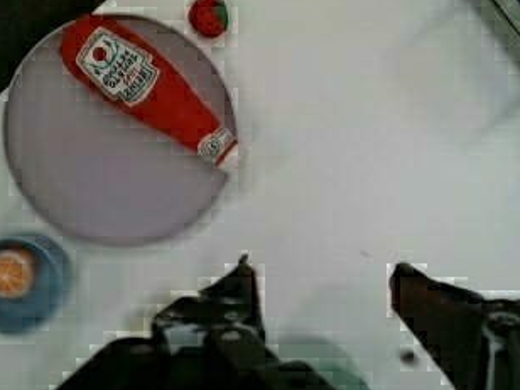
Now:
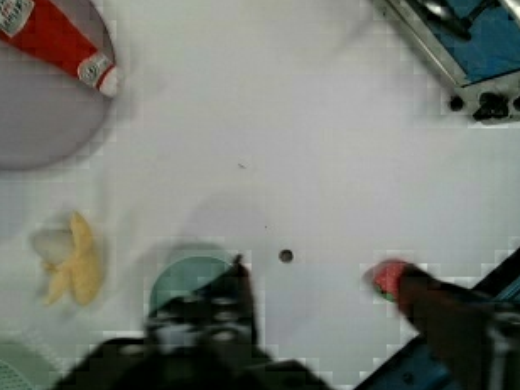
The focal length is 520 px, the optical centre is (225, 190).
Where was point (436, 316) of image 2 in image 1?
on the gripper
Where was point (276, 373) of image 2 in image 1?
on the gripper
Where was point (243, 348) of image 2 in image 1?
on the gripper
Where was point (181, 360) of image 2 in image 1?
on the gripper
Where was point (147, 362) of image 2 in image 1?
on the gripper
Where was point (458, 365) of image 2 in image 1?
on the gripper
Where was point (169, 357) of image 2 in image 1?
on the gripper
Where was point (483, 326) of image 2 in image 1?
on the gripper
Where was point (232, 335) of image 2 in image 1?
on the gripper
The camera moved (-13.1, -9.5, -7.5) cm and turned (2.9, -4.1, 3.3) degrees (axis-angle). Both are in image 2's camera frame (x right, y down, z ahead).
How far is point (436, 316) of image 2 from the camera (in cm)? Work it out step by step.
Same point in image 1: it moves with the camera, so can't triangulate
Estimated depth ~ 14.3 cm
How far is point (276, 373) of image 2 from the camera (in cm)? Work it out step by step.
Same point in image 1: it moves with the camera, so can't triangulate
Estimated depth ~ 8.6 cm
